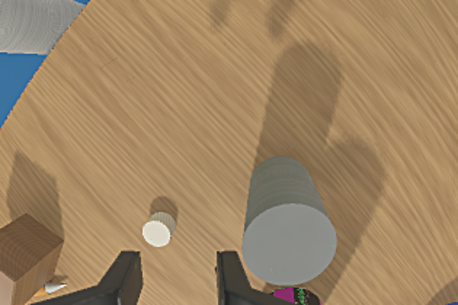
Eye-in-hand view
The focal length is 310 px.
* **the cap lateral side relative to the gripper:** Left.
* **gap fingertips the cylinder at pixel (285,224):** 4.8 cm.
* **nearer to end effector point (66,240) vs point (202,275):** Point (202,275).
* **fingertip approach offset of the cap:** 10.1 cm.
